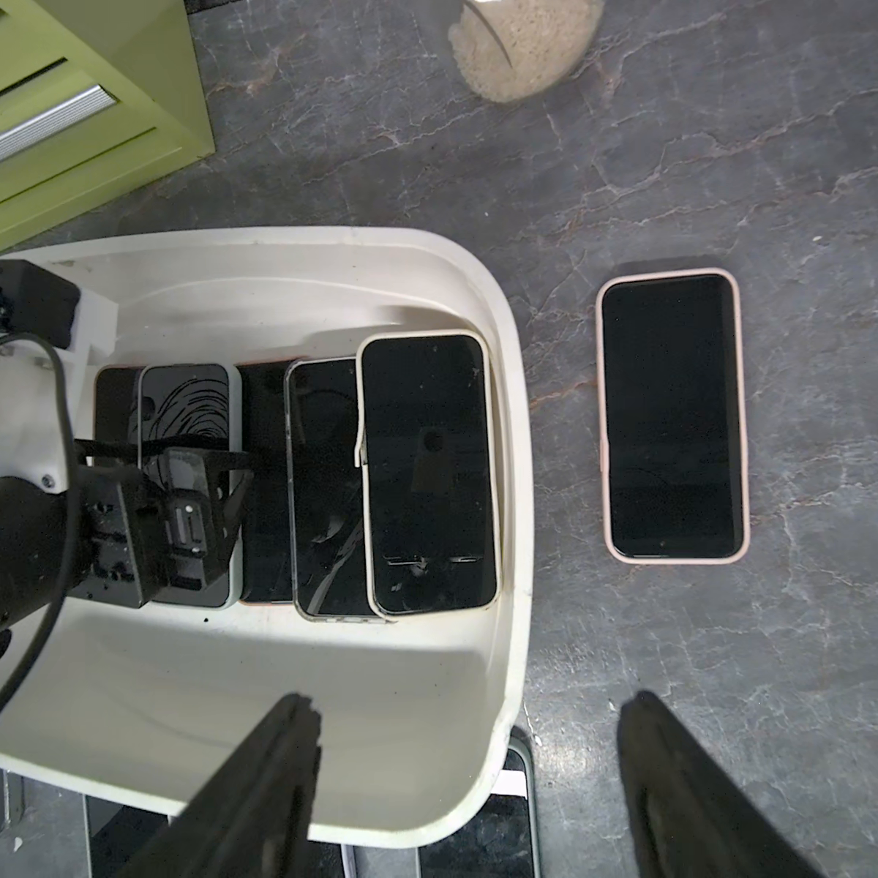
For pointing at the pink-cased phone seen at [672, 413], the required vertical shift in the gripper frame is down.
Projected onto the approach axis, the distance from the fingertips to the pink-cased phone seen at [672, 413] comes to 19.2 centimetres.
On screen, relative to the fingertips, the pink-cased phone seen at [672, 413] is higher.
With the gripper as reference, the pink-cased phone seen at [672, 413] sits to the right.
